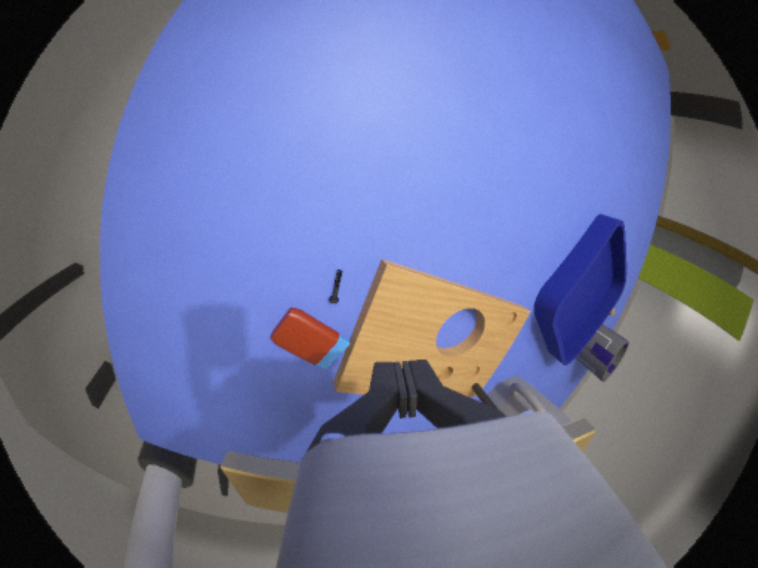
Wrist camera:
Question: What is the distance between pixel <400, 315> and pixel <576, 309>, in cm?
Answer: 26

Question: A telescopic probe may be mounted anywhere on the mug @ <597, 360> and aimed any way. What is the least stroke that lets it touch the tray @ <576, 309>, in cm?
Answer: 5

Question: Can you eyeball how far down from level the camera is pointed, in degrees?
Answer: 62

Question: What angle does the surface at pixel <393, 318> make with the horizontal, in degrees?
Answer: 0

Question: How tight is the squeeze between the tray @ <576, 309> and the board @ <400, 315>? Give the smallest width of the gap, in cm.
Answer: 2

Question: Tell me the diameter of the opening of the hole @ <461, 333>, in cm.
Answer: 5

